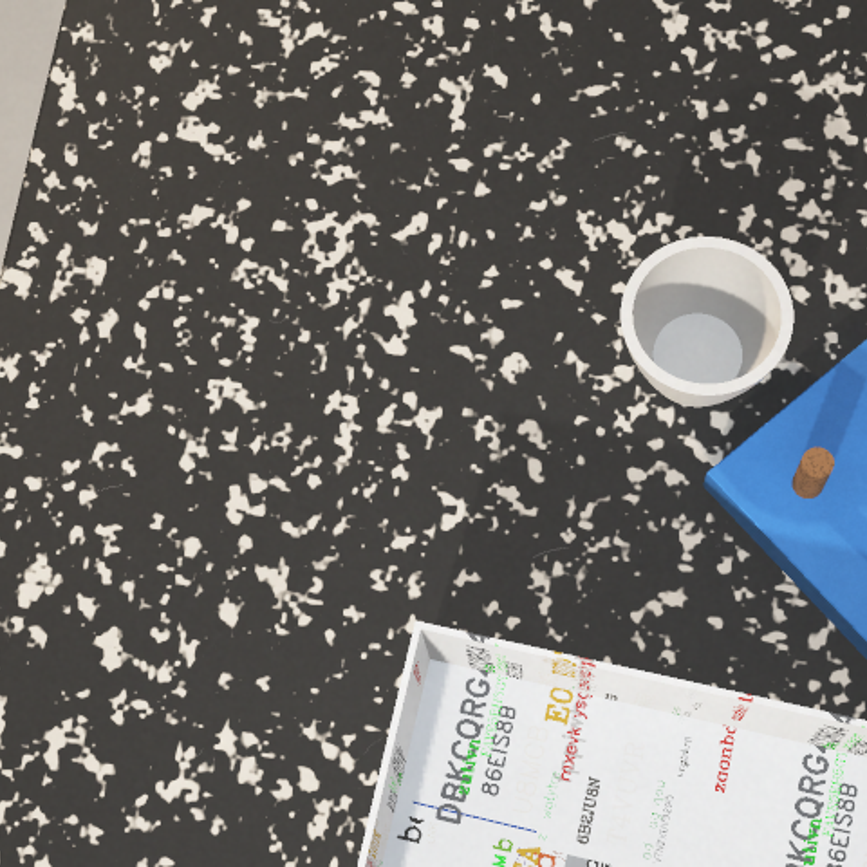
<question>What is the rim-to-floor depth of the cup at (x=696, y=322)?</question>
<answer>1.4 inches</answer>
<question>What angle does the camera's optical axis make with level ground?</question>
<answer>72°</answer>
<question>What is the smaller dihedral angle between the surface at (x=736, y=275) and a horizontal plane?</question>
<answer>78°</answer>
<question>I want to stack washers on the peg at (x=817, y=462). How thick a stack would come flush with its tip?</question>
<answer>0.9 inches</answer>
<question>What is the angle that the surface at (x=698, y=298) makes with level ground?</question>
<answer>74°</answer>
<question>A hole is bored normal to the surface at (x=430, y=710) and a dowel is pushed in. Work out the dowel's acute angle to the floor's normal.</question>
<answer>1°</answer>
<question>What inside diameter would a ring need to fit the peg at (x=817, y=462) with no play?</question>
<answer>0.4 inches</answer>
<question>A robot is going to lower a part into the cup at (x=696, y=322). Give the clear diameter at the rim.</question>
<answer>1.8 inches</answer>
